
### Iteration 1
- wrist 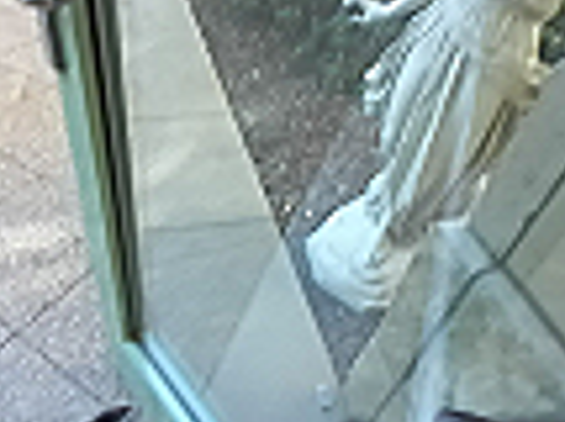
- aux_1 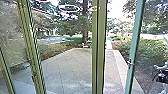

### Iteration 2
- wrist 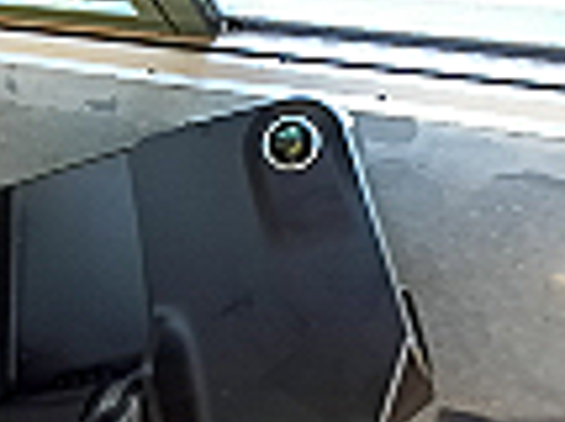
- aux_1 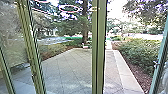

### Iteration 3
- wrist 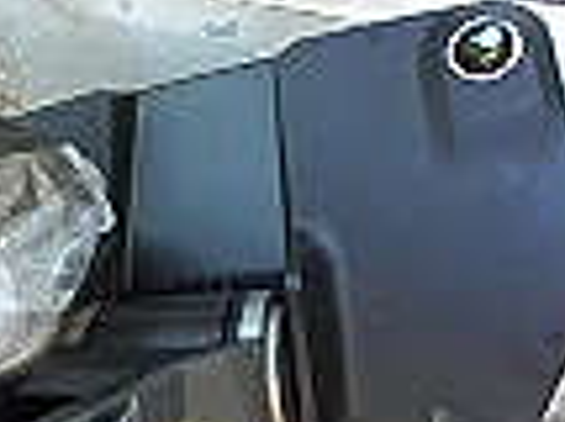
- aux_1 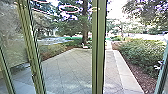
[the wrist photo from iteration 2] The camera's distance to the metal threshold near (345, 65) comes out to seventy-four centimetres.
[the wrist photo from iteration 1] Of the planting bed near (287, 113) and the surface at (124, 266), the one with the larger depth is the surface at (124, 266).
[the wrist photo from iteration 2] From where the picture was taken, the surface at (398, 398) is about forty-two centimetres away.
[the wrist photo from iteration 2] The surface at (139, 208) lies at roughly forty-seven centimetres from the camera.
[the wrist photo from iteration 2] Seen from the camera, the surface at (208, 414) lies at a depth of forty-three centimetres.
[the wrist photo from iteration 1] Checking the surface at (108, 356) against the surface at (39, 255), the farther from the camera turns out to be the surface at (39, 255).
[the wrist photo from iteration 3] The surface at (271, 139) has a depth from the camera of forty-five centimetres.
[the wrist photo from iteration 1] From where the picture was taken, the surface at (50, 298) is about one hundred thirty-one centimetres away.
